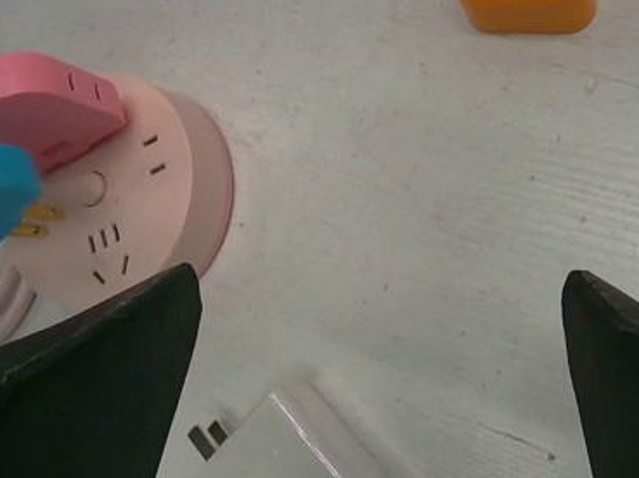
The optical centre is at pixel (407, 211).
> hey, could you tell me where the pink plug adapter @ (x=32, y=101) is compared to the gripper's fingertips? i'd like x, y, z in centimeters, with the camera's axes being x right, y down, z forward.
[-12.4, -5.5, 8.4]
